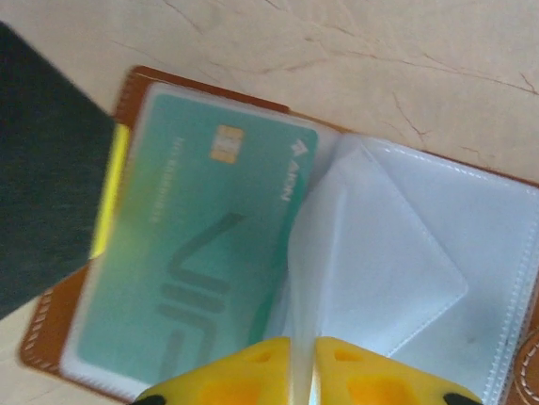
Measured in the wrist cam image, the teal card's vertical distance from the end effector's aim line is 1.1 centimetres up.
Measured along the approach axis, the fingertips are short of the teal card by 2.6 centimetres.
Lining my fingers up with the teal card takes a sideways move of 3.4 centimetres left.
